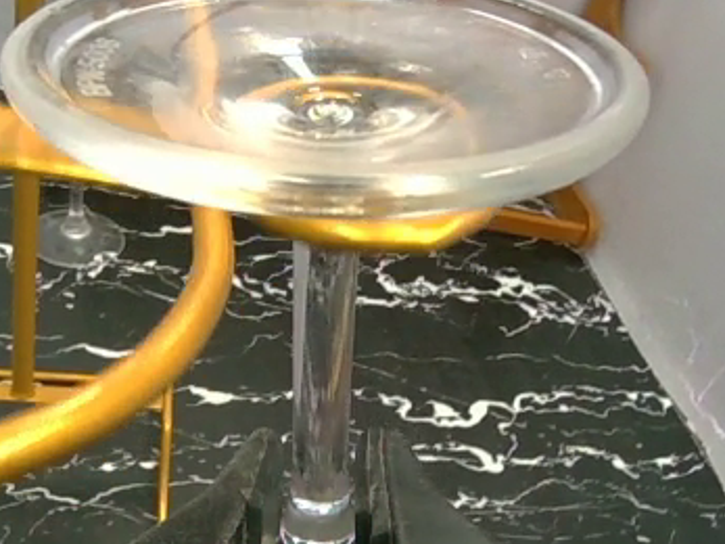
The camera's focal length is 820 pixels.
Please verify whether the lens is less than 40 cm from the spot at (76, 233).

no

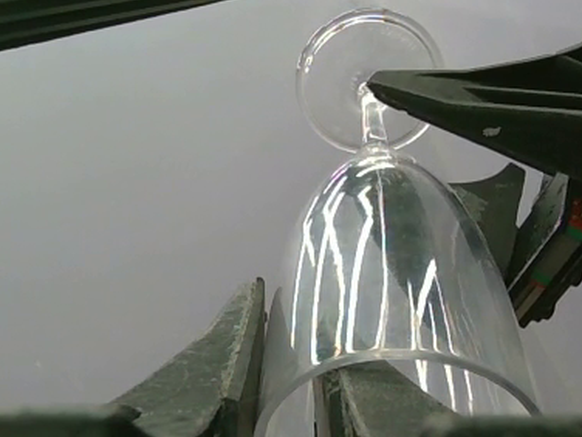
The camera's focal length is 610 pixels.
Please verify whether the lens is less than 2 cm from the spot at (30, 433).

no

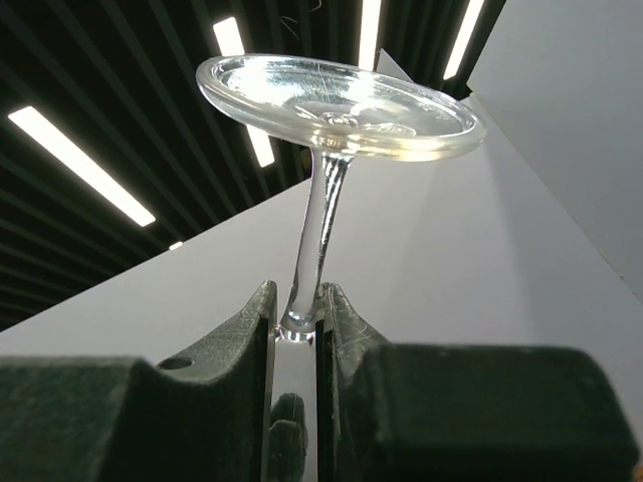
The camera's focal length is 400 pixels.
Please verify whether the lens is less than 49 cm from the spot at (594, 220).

no

